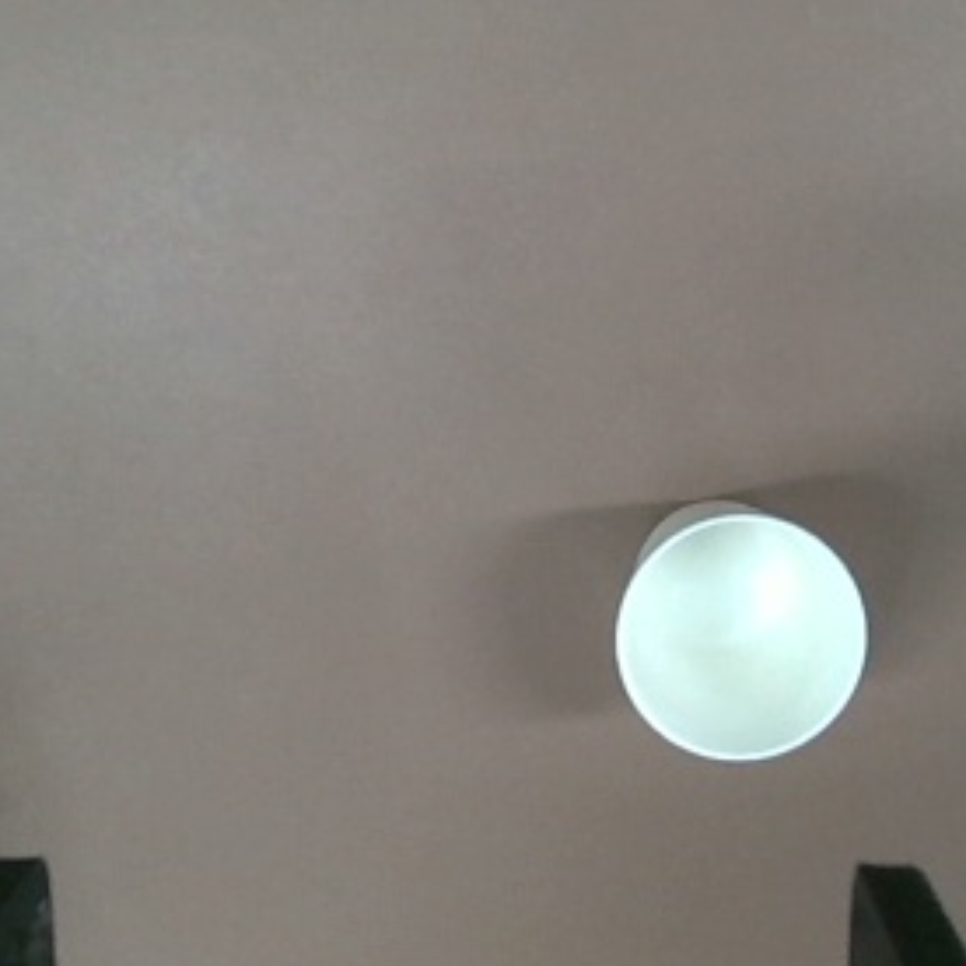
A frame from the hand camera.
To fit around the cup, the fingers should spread 8 cm.
